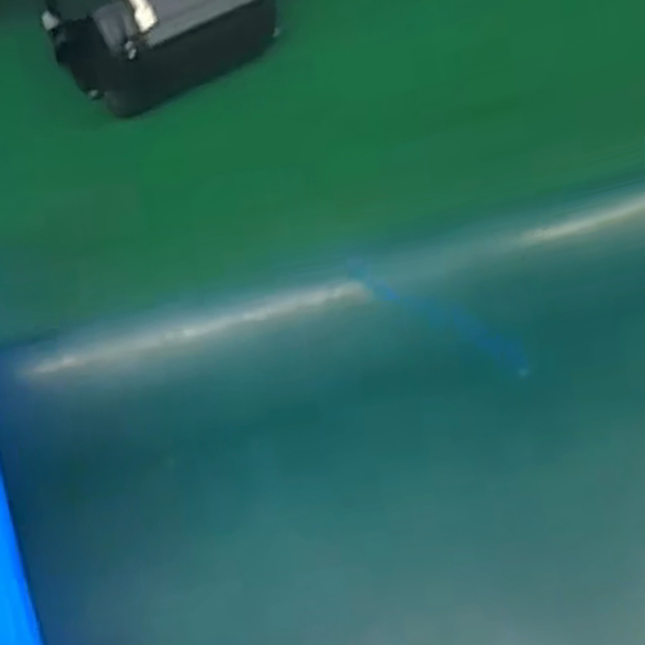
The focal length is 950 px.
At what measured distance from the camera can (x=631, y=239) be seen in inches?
11.10

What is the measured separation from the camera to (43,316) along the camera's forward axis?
26.2cm

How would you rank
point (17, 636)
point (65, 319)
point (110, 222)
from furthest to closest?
1. point (110, 222)
2. point (65, 319)
3. point (17, 636)

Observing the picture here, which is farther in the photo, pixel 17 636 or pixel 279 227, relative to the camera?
pixel 279 227

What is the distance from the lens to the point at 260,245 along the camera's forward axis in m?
0.29

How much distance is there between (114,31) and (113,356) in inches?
4.16

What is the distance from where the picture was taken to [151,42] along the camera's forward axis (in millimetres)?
293

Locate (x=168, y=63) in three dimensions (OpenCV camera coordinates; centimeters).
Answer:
(-5.0, -8.3, 30.0)

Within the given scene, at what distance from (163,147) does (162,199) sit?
0.03 metres

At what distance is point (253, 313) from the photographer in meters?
0.27

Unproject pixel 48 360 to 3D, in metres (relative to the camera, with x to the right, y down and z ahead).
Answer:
(-0.074, 0.010, 0.250)

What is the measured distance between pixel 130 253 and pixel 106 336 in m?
0.04

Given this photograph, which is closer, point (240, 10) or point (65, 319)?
point (65, 319)

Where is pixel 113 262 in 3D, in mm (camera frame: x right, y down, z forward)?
(-63, -18, 279)

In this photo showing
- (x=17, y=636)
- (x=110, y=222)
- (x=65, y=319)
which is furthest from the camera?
(x=110, y=222)

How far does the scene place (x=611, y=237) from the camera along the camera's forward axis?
28.2cm

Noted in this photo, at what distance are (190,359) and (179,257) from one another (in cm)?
4.3

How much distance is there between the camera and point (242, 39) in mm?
312

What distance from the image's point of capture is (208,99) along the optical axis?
13.12 inches

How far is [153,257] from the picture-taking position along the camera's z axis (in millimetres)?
283

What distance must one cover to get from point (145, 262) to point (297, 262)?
0.151 feet
